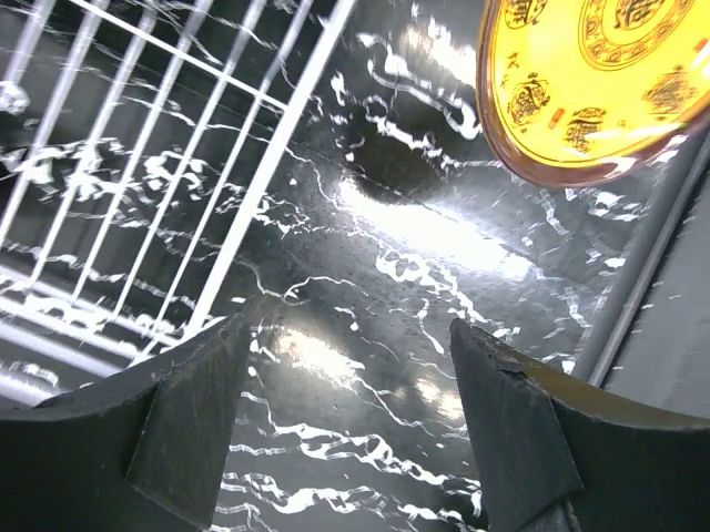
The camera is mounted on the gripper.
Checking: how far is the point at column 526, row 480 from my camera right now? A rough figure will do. The depth is 9 centimeters.
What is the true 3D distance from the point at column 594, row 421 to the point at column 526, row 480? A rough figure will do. Roughly 3 centimeters.
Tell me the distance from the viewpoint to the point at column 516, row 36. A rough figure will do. About 16 centimeters from the camera.
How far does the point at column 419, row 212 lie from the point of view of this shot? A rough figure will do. I'd say 35 centimeters.
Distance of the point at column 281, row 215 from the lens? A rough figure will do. About 34 centimeters.
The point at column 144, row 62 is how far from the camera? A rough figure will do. Looks like 32 centimeters.
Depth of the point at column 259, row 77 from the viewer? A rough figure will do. It's roughly 33 centimeters from the lens.
